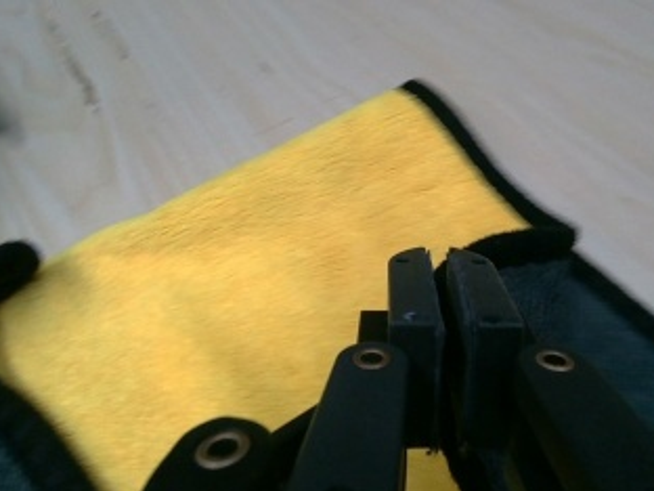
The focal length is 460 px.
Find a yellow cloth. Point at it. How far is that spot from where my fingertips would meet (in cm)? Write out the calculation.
Where the fingertips would meet: pixel (427, 278), depth ≈ 11.2 cm
Yellow cloth: pixel (242, 284), depth ≈ 15.4 cm
Ahead = object depth − fingertip depth = 15.4 − 11.2 = 4.2 cm
Right of the fingertips ≈ -5.9 cm
Down from the fingertips ≈ 0.5 cm
Straight-line distance = √(ahead² + right² + down²) = √(4.2² + (-5.9)² + 0.5²) = 7.3 cm
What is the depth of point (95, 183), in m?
0.19
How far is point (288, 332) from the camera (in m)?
0.14
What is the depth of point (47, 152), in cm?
20.3
